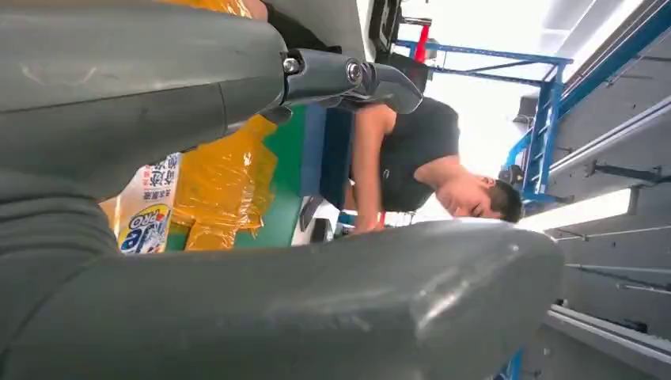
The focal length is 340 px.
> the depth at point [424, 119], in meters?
1.022 m or so.
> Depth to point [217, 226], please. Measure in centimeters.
That's 50.0 cm.
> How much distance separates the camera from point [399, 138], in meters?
Its depth is about 1.029 m.
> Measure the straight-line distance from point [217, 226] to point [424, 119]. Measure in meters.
That's roughly 0.733 m.
